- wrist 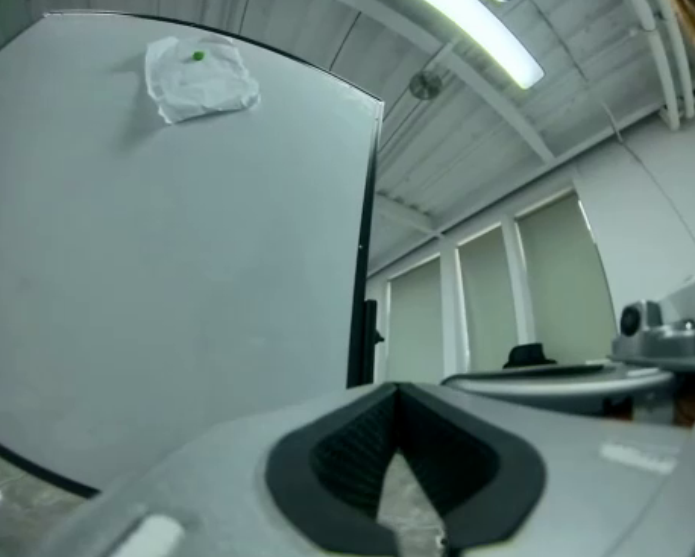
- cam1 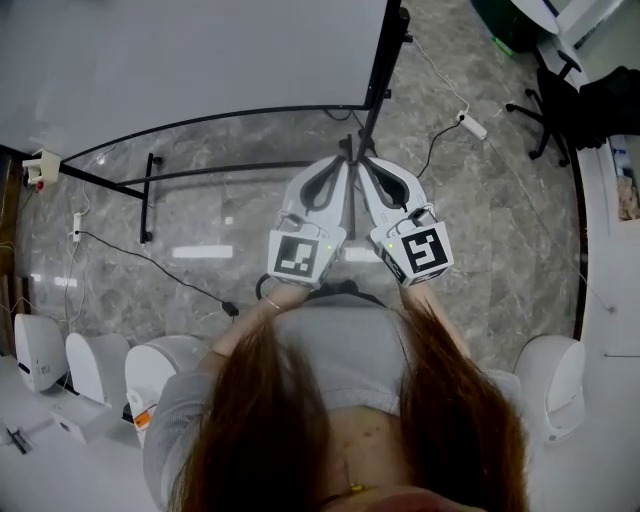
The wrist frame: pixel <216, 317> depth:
0.26 metres
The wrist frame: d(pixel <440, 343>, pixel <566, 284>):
1.48 metres
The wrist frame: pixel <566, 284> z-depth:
1.39 metres
